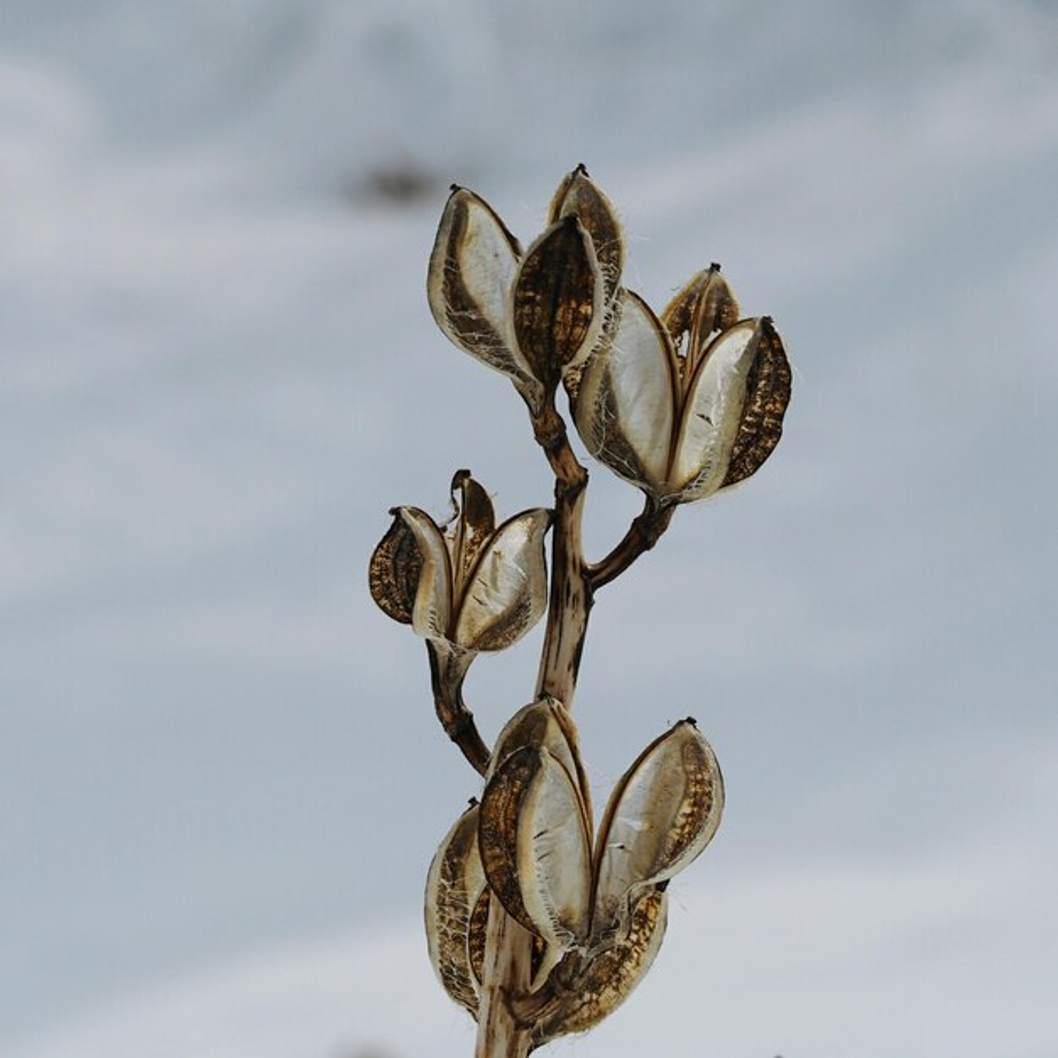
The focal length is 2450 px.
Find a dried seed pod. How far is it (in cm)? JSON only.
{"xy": [685, 394], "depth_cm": 44.1}
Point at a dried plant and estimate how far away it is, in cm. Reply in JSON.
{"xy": [492, 585], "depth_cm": 44.3}
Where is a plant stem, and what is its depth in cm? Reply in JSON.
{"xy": [632, 543], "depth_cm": 44.3}
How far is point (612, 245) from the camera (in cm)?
44.3
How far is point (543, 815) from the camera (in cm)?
40.5
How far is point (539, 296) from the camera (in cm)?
42.8
